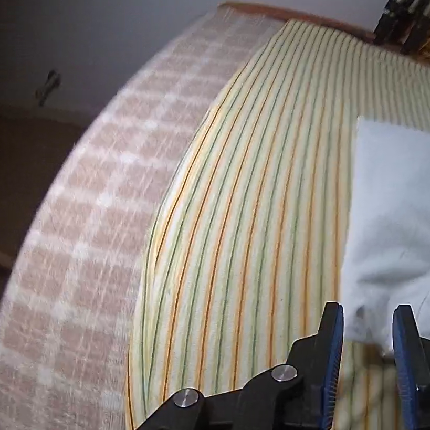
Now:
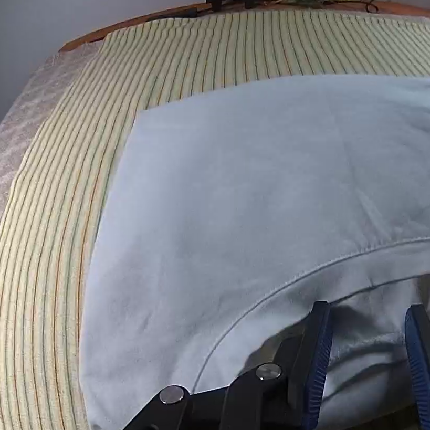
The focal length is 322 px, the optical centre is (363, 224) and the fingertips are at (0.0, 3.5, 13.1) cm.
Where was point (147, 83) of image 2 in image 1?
[344, 89]
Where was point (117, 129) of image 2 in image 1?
[327, 118]
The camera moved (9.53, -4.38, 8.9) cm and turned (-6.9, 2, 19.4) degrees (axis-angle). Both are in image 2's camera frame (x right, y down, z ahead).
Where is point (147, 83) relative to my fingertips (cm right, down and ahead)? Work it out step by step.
In image 1: (344, 89)
Lens distortion: too large to triangulate
Estimated depth: about 19.8 cm
Right of the camera: about -17.4 cm
Down from the camera: about -11.5 cm
Offset = (right, down, depth) - fingertips = (-17.4, -11.5, 19.8) - (0.0, 3.5, 13.1) = (-17.4, -15.0, 6.7) cm
Is that point where the fingertips would close? no
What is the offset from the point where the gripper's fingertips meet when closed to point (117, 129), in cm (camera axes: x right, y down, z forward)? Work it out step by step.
In image 1: (327, 118)
Lens distortion: too large to triangulate
Estimated depth: about 16.9 cm
Right of the camera: about -17.2 cm
Down from the camera: about -6.6 cm
Offset = (right, down, depth) - fingertips = (-17.2, -6.6, 16.9) - (0.0, 3.5, 13.1) = (-17.2, -10.1, 3.8) cm
Is that point where the fingertips would close? no
